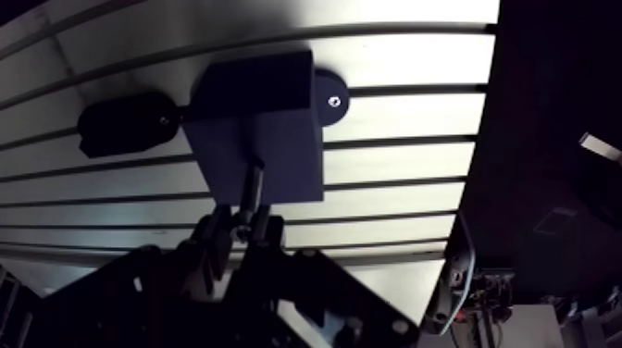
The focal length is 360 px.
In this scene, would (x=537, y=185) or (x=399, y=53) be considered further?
(x=537, y=185)

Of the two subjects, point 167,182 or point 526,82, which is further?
point 526,82

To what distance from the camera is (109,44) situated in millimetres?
222

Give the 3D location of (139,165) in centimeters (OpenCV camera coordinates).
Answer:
(-16.2, -1.8, 31.6)

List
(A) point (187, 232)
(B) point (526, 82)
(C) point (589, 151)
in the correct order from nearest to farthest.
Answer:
(A) point (187, 232) → (B) point (526, 82) → (C) point (589, 151)

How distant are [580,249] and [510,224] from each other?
3.209 feet

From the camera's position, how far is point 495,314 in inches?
90.73

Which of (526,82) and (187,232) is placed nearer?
(187,232)

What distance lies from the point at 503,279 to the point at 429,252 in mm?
2358

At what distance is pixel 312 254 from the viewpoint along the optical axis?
0.423 feet

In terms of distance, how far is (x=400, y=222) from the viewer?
0.364 m

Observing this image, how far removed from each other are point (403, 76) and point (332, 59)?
0.052m

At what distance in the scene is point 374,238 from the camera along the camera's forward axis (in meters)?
0.384

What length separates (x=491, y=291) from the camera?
2262mm

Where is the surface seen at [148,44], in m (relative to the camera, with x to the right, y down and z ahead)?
(-0.115, -0.100, 0.224)

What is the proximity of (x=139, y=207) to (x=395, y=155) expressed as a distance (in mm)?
275

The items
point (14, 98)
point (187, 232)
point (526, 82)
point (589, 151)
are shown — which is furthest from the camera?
point (589, 151)

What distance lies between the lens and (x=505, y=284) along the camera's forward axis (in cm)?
227.6

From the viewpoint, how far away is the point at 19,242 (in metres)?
0.452

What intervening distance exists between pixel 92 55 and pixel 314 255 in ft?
0.767

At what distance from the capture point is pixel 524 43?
1.092 m

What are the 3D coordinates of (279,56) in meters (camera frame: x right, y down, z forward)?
(-0.019, -0.085, 0.228)

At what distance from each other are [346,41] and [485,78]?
0.109 m
